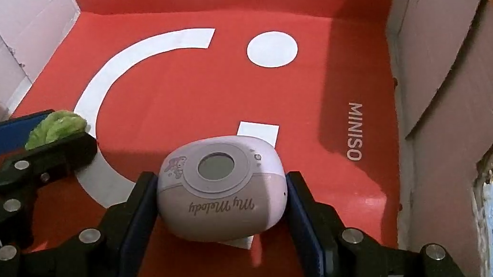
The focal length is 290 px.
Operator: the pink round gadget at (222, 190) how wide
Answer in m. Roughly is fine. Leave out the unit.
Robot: 0.05
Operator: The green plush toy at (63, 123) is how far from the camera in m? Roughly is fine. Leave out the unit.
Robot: 0.14
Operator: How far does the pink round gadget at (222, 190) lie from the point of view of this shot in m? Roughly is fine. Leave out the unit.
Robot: 0.10
